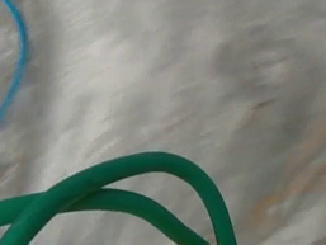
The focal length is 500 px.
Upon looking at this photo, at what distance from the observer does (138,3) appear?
142mm

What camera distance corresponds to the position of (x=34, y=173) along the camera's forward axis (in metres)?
0.172

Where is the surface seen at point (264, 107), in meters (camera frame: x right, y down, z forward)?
(0.025, -0.004, 0.120)

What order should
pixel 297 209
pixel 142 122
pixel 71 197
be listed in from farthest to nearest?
pixel 142 122
pixel 297 209
pixel 71 197

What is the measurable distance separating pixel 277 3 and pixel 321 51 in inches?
0.65

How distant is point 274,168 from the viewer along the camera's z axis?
119mm

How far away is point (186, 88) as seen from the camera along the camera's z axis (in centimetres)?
13.4

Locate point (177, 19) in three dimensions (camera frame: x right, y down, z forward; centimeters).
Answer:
(0.4, -2.8, 13.4)

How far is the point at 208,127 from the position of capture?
130 millimetres

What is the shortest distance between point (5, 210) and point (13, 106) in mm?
104

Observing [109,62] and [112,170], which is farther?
[109,62]

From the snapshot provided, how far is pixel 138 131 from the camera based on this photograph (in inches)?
5.67

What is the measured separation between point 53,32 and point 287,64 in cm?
8.1

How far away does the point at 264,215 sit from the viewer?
12.1 centimetres

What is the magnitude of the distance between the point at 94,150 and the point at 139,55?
0.033 m

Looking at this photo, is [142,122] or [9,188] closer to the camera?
[142,122]

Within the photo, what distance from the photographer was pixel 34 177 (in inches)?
6.79
